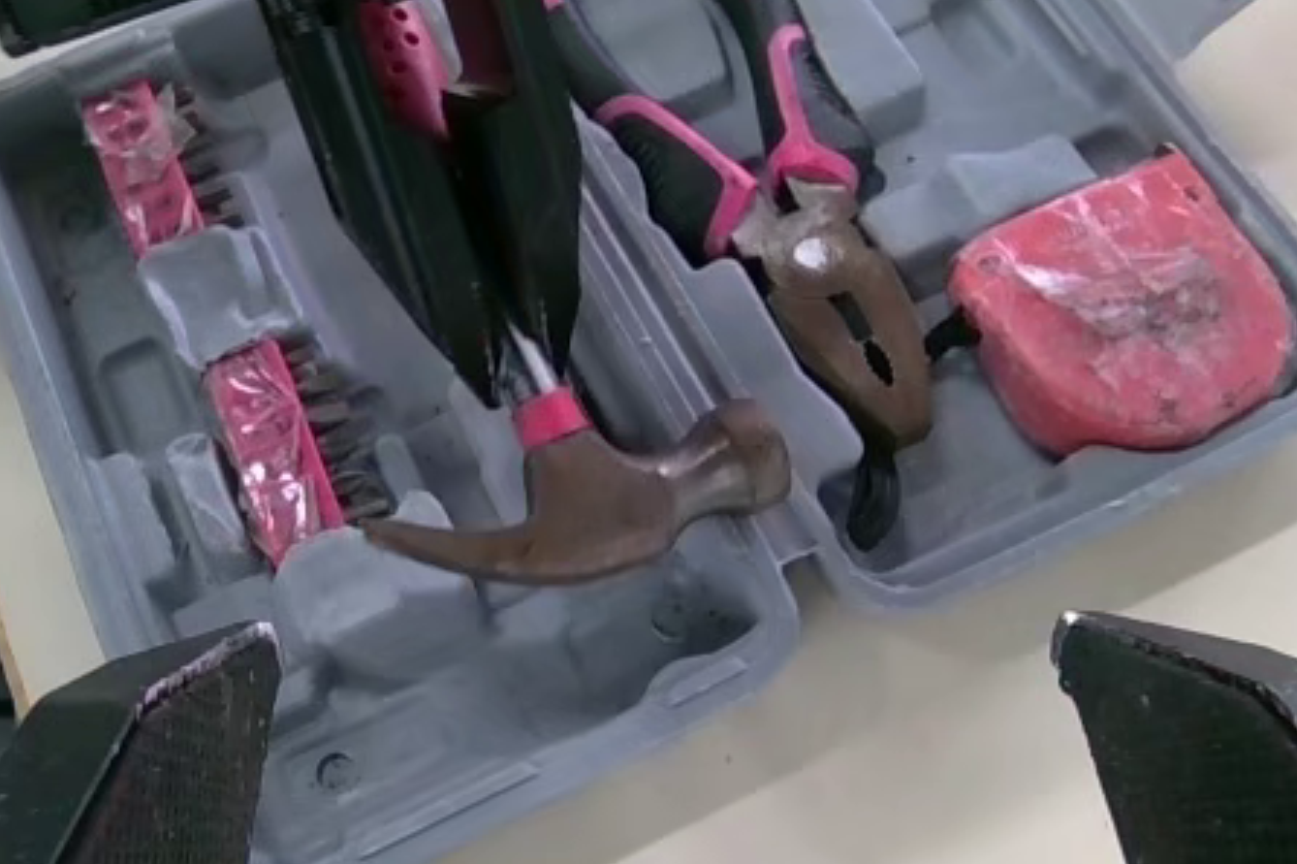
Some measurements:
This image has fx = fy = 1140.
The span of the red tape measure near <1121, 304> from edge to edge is 5.8 cm.
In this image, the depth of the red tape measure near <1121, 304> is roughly 22.2 cm.
